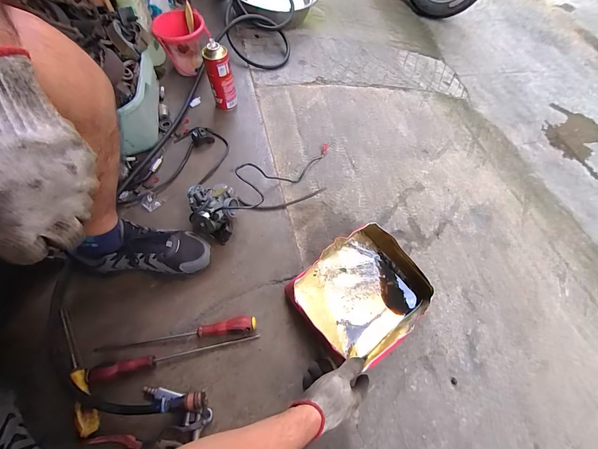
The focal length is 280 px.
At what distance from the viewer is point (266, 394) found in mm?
524

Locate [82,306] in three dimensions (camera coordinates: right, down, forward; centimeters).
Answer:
(-46.6, 17.7, 59.7)

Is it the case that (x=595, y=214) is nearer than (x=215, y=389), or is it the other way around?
(x=215, y=389)

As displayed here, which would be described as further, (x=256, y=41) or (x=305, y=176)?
(x=256, y=41)

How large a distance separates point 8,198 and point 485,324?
827 mm

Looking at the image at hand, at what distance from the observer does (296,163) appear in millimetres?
784

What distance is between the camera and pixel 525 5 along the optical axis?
5.944 feet

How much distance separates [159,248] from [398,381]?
0.56 meters

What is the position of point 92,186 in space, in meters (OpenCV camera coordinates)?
(-0.165, -0.031, 0.221)

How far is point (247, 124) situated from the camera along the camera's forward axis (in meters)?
0.83

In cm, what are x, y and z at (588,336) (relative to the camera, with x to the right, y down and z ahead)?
(74.4, 28.9, 71.3)

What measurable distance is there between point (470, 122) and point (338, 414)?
1214mm

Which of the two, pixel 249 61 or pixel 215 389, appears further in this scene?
pixel 249 61

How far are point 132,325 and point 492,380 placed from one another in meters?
0.77

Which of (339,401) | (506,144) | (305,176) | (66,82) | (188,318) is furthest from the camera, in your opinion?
(506,144)

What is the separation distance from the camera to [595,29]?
1.70m

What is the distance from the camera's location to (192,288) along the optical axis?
1.998 feet

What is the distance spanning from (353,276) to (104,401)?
53.2 centimetres

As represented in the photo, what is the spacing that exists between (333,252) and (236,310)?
0.26m

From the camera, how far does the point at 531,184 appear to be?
104.2cm

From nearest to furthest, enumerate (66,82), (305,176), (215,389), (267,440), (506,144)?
1. (66,82)
2. (267,440)
3. (215,389)
4. (305,176)
5. (506,144)

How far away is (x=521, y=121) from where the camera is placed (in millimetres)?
1252

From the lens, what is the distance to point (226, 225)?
0.61 metres
